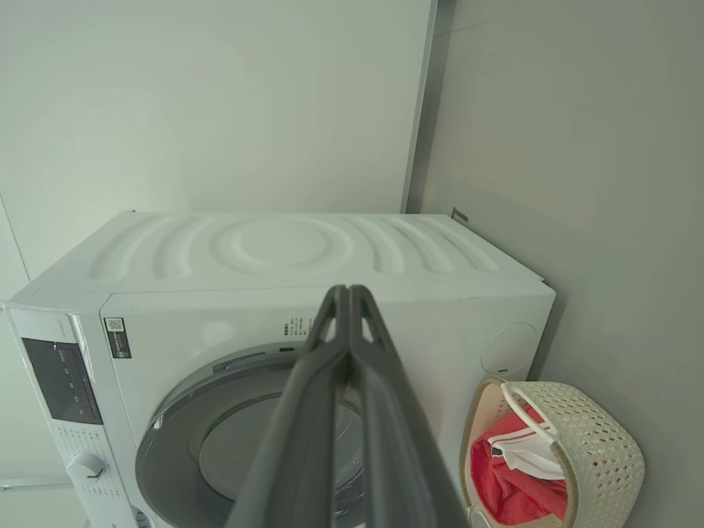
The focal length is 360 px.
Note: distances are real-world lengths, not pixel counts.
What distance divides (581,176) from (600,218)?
0.079 m

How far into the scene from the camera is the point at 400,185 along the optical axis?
1122 mm

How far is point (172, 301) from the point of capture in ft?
1.636

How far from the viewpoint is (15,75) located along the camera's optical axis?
2.557ft

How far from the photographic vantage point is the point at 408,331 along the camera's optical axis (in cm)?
54.1

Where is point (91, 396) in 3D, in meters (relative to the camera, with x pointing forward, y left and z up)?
(0.509, 0.401, -0.202)

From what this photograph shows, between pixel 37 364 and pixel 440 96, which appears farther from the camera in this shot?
pixel 440 96

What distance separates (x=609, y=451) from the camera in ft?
1.379

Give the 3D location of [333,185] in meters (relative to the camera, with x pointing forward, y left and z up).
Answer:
(1.072, 0.060, 0.227)

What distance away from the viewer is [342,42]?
3.095ft

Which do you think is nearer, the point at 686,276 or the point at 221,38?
the point at 686,276

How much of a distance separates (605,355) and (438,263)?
0.285 meters

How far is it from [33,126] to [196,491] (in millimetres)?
914

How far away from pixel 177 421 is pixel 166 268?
24.1 cm

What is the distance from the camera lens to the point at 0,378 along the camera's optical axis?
0.980m

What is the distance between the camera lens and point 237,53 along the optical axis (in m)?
0.890

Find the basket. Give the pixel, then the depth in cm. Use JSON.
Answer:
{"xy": [600, 448], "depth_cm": 41.8}

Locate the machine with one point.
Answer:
(306, 256)

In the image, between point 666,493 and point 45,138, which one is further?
point 45,138
